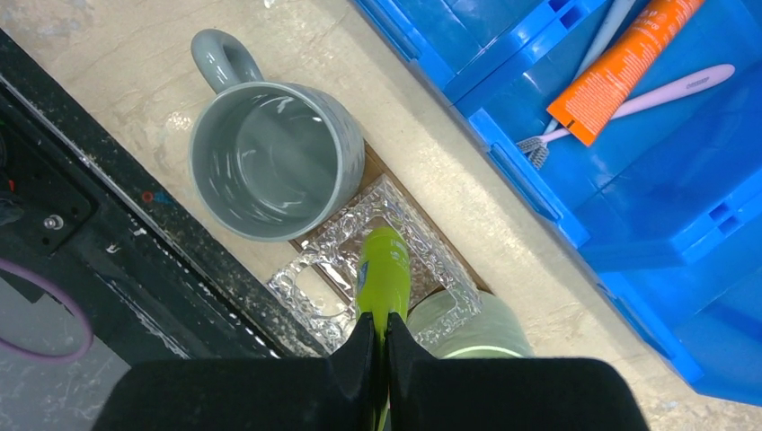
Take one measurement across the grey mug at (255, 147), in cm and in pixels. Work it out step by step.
Actual size ≈ 9.0 cm
Endpoints: (214, 215), (294, 84)
Size in pixels = √((294 - 214)² + (215 - 84)²) = 153 px
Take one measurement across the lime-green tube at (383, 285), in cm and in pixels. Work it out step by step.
Actual size ≈ 2.4 cm
Endpoints: (358, 282), (411, 289)
Size in pixels = √((411 - 358)² + (289 - 282)²) = 53 px
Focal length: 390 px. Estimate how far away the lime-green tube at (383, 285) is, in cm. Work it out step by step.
Distance from the camera = focal length · actual size / size in pixels = 390 · 2.4 / 53 = 17.7 cm
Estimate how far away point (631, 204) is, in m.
0.283
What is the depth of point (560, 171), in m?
0.327
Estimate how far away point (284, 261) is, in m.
0.351
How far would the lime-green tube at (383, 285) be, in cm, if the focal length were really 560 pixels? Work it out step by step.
Distance from the camera = focal length · actual size / size in pixels = 560 · 2.4 / 53 = 25.4 cm
